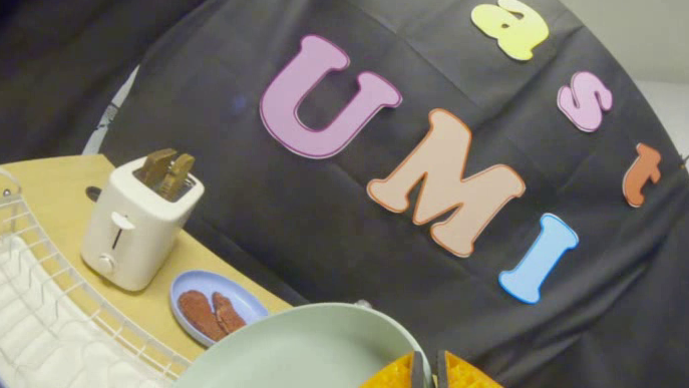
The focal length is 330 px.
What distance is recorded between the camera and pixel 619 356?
69.6cm

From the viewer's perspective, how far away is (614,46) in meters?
1.730

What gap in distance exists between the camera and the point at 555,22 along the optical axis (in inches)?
32.82

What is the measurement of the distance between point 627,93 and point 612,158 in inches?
13.58

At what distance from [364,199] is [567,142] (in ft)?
2.194

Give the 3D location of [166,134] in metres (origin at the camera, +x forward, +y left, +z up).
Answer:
(0.829, 0.520, 0.199)

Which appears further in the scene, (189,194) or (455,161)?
(455,161)

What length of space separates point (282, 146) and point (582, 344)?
50.24 inches

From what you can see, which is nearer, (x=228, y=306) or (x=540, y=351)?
(x=228, y=306)

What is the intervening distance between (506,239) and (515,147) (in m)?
0.313

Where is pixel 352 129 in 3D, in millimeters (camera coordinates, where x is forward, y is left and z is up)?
(832, -15, 188)

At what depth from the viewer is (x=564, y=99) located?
0.847 m

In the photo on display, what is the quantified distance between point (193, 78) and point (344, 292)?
81.1cm

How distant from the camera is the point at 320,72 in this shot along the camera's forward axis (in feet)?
2.703

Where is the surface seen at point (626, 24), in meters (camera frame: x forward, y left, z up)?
(1.458, -1.926, 1.606)

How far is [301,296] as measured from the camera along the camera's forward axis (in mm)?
857

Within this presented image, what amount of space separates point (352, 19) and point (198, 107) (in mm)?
500

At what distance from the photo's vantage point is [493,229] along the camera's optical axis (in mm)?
856

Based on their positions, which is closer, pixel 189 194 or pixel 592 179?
pixel 189 194

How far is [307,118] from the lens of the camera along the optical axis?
830 mm

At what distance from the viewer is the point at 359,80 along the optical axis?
826 mm
